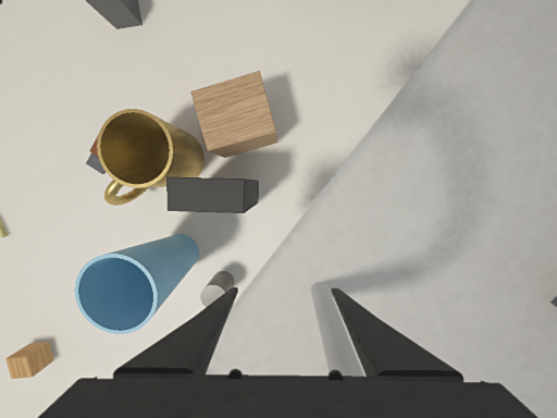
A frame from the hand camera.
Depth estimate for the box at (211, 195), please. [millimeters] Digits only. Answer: 186
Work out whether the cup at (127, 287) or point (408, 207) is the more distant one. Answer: point (408, 207)
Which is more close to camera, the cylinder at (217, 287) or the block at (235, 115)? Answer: block
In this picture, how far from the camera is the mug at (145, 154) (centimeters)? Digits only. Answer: 26.9
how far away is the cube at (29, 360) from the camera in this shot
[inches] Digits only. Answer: 11.4
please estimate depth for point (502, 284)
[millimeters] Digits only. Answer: 1096
